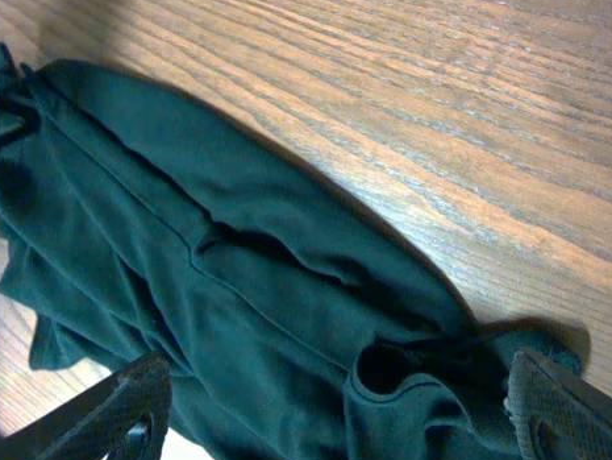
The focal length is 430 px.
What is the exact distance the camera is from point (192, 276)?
304mm

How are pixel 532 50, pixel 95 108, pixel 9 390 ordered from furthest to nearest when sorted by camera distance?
pixel 9 390, pixel 95 108, pixel 532 50

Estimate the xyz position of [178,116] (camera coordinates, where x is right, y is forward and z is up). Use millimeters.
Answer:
(-92, 318, 83)

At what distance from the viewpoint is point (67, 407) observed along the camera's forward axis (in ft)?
0.232

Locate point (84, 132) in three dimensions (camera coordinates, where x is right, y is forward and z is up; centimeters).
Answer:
(-17.3, 34.7, 7.7)

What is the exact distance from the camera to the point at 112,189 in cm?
33.5

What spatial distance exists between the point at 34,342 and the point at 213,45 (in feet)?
0.974

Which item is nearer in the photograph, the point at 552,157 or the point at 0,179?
the point at 552,157

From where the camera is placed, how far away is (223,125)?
0.307 metres

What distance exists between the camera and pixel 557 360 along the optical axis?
0.225 metres

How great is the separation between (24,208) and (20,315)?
0.129 meters

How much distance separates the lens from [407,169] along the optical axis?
0.263 meters

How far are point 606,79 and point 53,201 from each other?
39.5 centimetres

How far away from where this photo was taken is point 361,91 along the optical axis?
0.271 meters

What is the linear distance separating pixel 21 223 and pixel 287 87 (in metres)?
0.242

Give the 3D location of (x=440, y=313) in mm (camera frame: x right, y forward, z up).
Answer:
(81, 253, -50)

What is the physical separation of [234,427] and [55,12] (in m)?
0.365

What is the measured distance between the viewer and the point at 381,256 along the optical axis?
26.6cm

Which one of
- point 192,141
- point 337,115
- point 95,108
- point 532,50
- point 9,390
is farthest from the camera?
point 9,390

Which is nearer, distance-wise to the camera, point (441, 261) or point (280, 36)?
point (441, 261)

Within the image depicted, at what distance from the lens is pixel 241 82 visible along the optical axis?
0.305 meters

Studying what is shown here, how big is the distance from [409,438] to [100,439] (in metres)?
0.211

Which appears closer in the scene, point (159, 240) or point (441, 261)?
point (441, 261)
